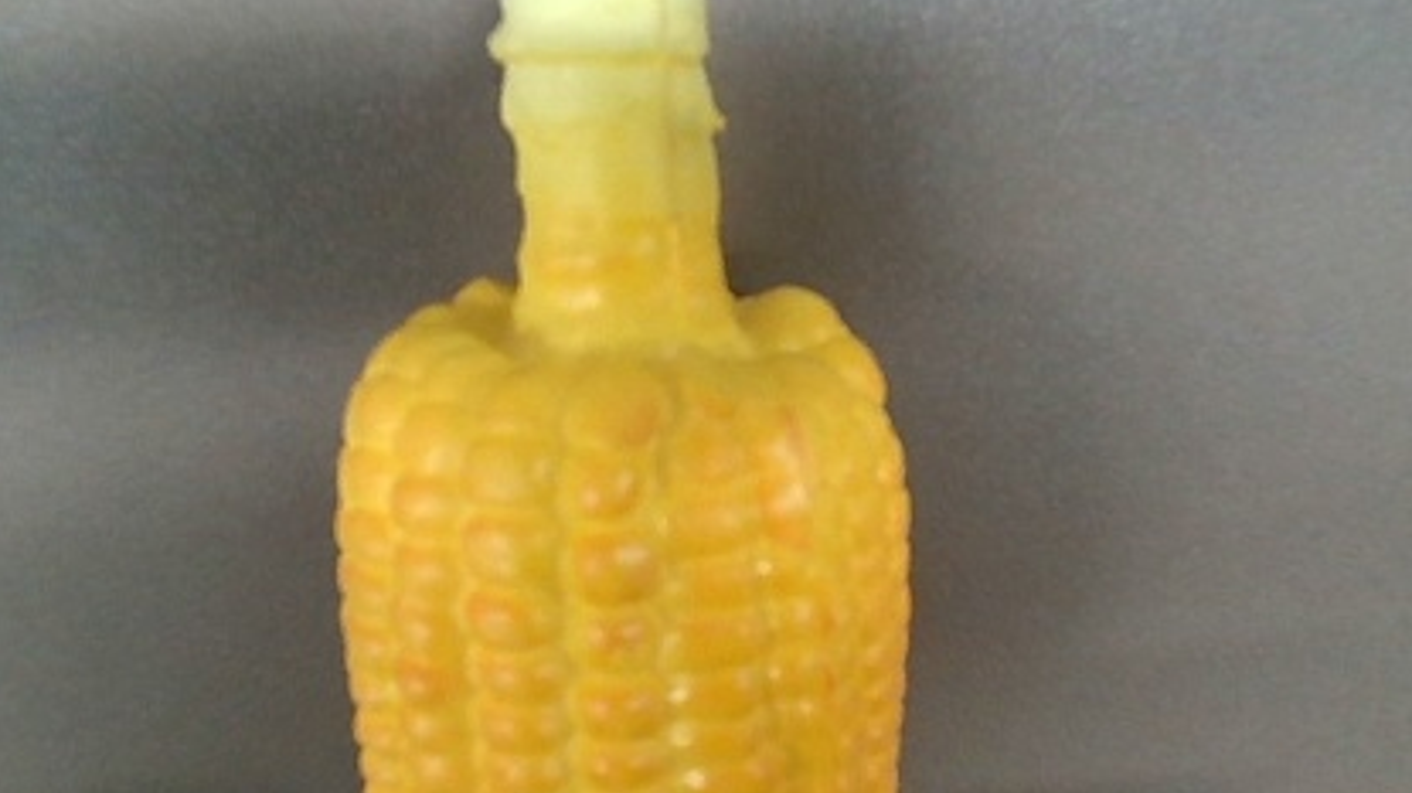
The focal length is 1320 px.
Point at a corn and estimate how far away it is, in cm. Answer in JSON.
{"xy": [620, 478], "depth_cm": 10.3}
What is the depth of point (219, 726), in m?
0.150
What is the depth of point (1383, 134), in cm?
12.9
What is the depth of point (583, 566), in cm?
10.3
